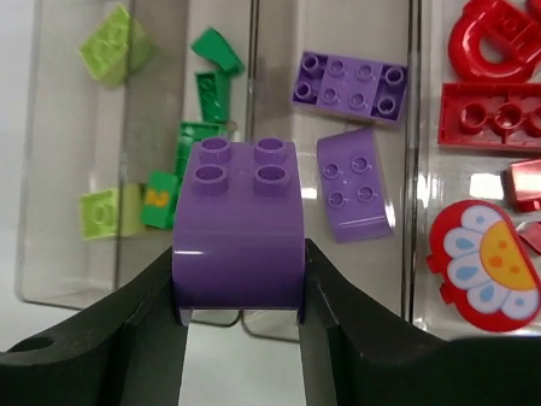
[request] closer to camera: the spot at pixel <43, 158> or the spot at pixel <482, 113>?
1. the spot at pixel <43, 158>
2. the spot at pixel <482, 113>
[reply] 2. the spot at pixel <482, 113>
[request] Estimate how far from the lens the spot at pixel <469, 65> is.
1. 245 mm
2. 128 mm
[reply] 1. 245 mm
[request] Determine whether the spot at pixel <313, 72> or the spot at pixel <172, 141> is closer to the camera.
1. the spot at pixel <172, 141>
2. the spot at pixel <313, 72>
[reply] 2. the spot at pixel <313, 72>
[request] Along the optical axis, what's the offset from the spot at pixel <365, 402> to the spot at pixel <143, 198>?
1. 236 mm
2. 342 mm
[reply] 1. 236 mm
[request] how far apart the spot at pixel <469, 65> and the spot at pixel <482, 113>
1. 17 mm
2. 44 mm
3. 27 mm
[reply] 3. 27 mm
